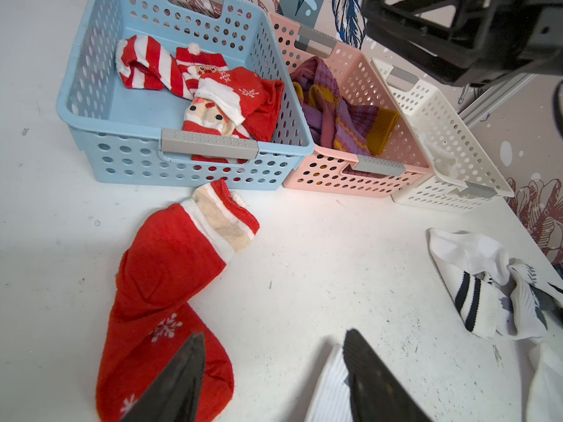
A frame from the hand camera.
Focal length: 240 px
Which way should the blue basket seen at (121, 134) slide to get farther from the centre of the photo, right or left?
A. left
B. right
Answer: A
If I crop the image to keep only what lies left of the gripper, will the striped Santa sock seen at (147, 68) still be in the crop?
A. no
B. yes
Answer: B
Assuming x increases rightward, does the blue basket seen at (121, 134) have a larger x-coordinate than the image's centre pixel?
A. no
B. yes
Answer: A
